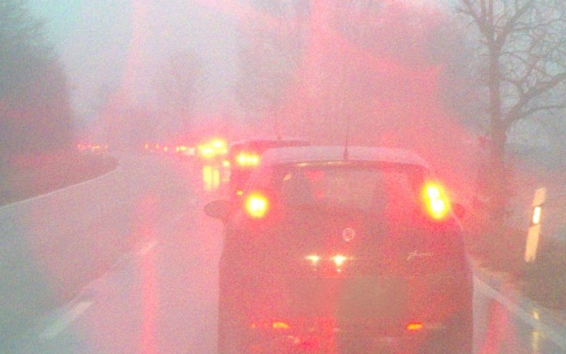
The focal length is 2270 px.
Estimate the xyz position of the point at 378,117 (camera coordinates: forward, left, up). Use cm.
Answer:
(1373, -58, 36)

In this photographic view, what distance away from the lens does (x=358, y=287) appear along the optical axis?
13.8 metres

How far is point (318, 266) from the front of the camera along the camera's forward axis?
13.7 metres

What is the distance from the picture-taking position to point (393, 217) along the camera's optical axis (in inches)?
543

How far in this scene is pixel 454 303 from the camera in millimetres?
13778

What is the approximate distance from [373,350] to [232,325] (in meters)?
0.87

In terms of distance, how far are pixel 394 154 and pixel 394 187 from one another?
0.92 feet

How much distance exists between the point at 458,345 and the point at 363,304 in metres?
0.63

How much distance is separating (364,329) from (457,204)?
1.05 metres

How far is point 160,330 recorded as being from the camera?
45.4 ft

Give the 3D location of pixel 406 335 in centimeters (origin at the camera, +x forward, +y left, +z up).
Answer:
(1377, -75, -95)

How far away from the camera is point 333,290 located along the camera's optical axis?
13.8m

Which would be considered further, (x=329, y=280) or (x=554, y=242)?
(x=554, y=242)

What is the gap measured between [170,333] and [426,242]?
1653 mm

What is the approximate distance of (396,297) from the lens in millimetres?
13783

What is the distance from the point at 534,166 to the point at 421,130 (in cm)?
1307

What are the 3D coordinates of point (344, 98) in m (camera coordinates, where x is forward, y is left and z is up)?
(13.90, -0.38, 0.48)

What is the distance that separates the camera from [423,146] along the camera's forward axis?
13.7 m

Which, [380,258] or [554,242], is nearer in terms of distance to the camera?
[380,258]

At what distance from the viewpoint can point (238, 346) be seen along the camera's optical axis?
45.1ft
